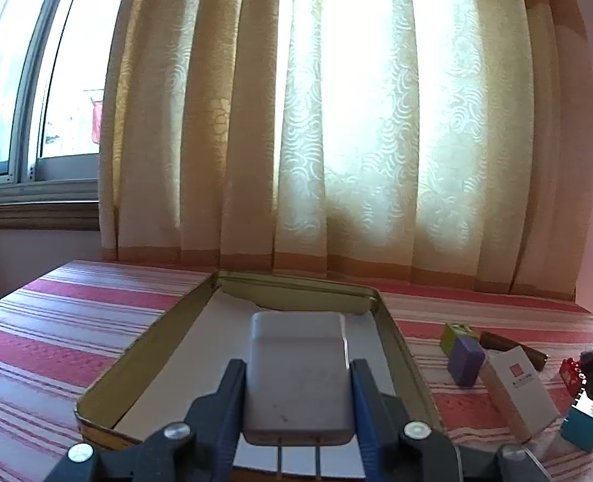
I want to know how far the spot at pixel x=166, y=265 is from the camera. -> Approx. 55.2 cm
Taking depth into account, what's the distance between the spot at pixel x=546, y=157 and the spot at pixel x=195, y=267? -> Approx. 73.0 cm
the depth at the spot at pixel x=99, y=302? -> Approx. 36.5 cm
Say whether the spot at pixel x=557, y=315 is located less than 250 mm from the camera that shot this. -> No
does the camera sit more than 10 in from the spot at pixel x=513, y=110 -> Yes
